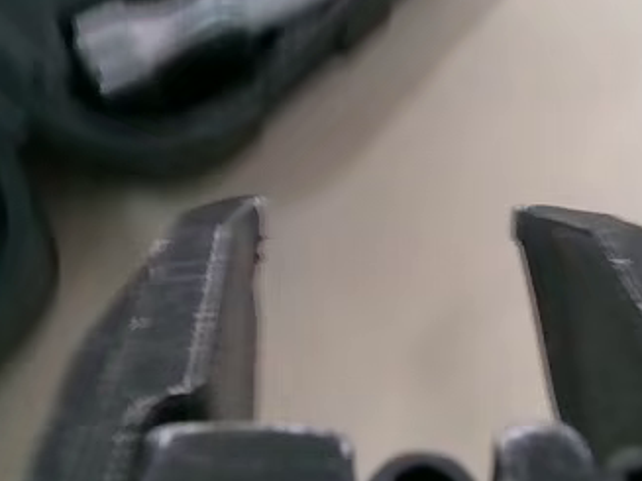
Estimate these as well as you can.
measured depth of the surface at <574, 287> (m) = 0.085
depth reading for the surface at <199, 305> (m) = 0.070
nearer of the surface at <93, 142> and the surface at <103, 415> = surface at <103, 415>
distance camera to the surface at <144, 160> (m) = 0.163
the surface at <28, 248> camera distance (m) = 0.146
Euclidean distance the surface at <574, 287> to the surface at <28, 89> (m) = 0.121
